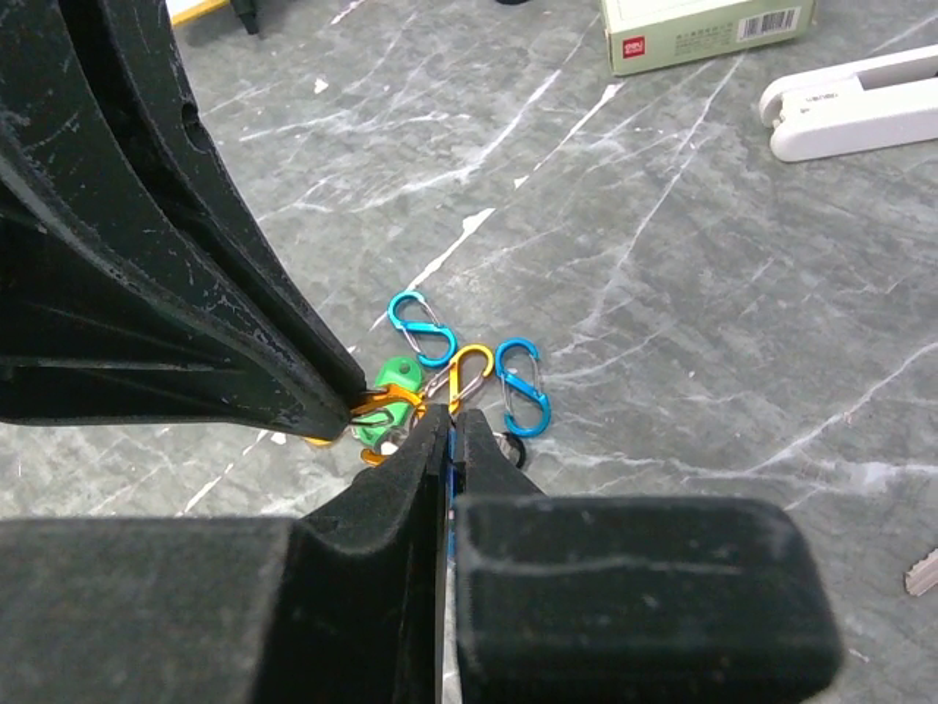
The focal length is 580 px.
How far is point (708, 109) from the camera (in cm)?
33.6
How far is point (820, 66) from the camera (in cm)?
33.1
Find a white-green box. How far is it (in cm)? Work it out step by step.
Pixel: (650, 33)
Opposite edges: (607, 38), (789, 38)
Span in pixels = 789 - 607 = 182 px
Real span: about 10.9 cm
Distance = focal length * real span / span in pixels = 580 * 10.9 / 182 = 34.7 cm
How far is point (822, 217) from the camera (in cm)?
29.4
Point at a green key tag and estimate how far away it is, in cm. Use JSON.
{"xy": [405, 370], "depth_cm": 30.4}
